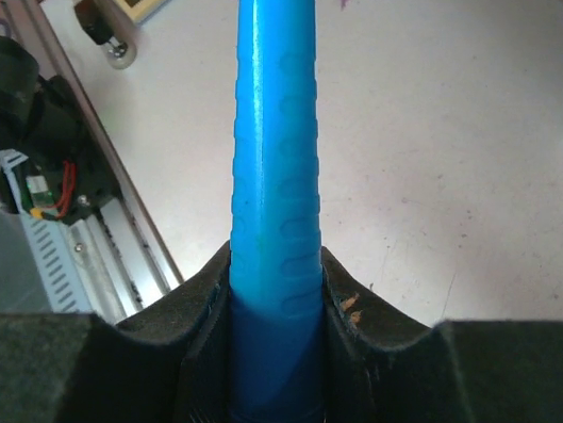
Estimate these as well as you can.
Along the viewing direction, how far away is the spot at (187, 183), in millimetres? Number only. 425
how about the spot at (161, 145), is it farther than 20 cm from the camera yes
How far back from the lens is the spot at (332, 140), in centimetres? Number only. 39.5
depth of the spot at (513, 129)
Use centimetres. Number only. 35.1
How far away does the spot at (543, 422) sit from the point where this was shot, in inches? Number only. 1.2
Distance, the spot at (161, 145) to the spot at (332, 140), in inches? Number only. 7.3
